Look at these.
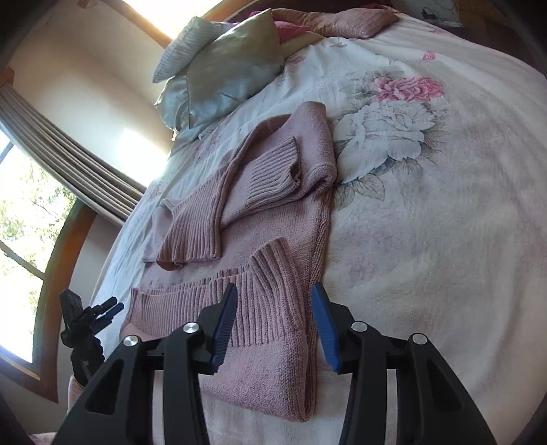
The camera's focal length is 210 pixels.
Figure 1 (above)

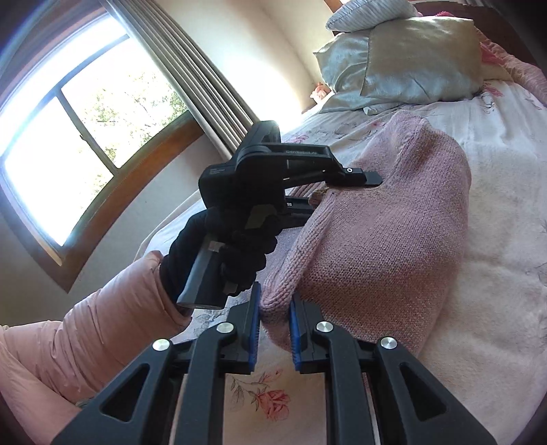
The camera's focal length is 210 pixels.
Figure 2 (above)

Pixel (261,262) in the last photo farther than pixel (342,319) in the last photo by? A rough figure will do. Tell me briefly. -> Estimated 85 mm.
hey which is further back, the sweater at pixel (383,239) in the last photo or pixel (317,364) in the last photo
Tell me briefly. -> The more distant is the sweater at pixel (383,239) in the last photo.
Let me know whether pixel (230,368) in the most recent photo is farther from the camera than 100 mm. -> no
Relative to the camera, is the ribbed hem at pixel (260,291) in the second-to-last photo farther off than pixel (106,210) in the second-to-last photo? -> no
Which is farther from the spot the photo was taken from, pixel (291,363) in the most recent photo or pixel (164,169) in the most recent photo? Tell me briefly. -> Pixel (164,169) in the most recent photo is further.
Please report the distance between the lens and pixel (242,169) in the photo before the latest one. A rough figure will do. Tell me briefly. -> About 307 mm from the camera.
